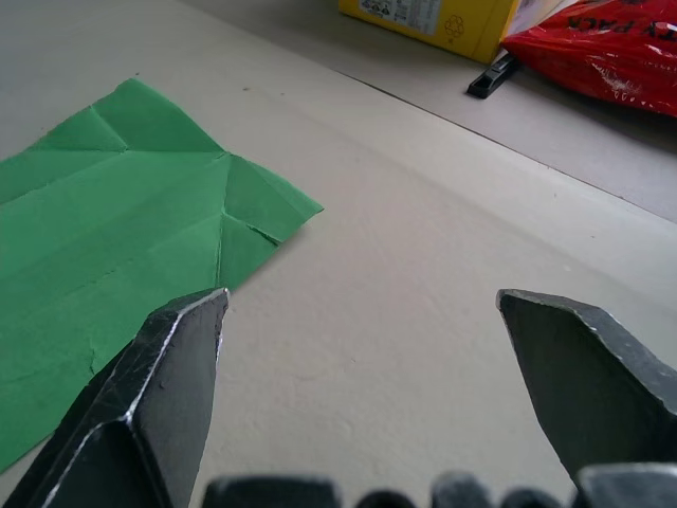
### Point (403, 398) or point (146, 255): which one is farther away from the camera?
Point (146, 255)

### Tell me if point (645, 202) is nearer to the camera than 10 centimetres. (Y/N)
N

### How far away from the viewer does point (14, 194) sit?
19 centimetres

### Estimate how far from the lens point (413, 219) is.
19 centimetres

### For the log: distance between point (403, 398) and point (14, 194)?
20 centimetres

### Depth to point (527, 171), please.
22 centimetres

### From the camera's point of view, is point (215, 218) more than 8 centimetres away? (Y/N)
Y

